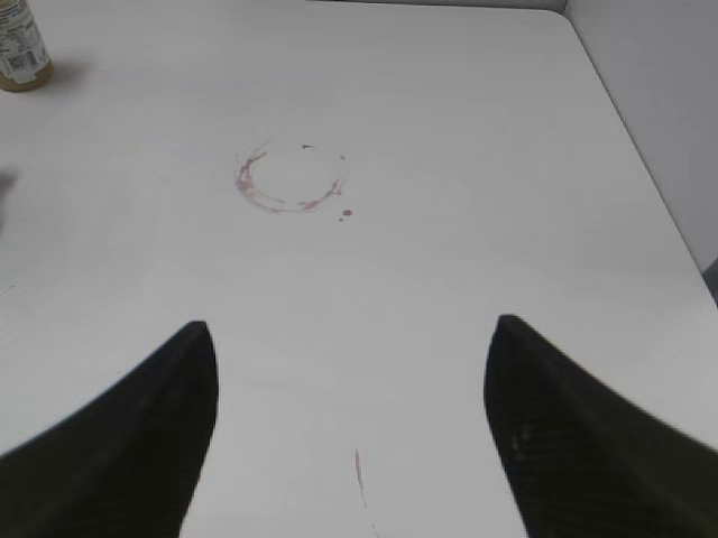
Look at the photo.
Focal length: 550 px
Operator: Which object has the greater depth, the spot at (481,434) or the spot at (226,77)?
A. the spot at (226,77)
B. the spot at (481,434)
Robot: A. the spot at (226,77)
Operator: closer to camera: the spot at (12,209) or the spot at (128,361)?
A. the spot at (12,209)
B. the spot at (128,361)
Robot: B. the spot at (128,361)
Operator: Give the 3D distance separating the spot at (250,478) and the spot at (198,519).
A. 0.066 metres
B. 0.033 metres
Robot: B. 0.033 metres
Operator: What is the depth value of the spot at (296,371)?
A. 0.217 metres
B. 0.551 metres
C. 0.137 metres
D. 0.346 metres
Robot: D. 0.346 metres
